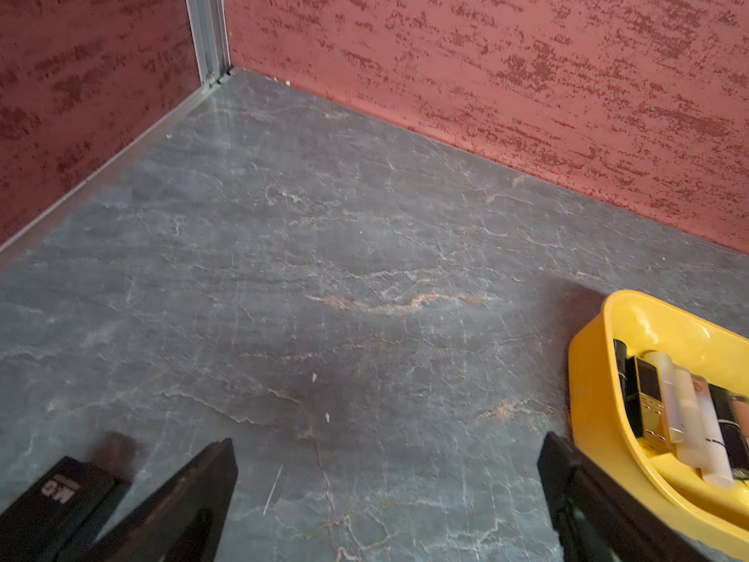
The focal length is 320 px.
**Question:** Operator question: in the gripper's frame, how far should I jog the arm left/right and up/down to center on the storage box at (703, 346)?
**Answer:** right 0.293 m / down 0.102 m

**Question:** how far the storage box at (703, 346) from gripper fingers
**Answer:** 0.355 m

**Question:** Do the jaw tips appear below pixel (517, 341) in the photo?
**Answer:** yes

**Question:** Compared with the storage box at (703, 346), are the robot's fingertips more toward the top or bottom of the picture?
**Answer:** bottom

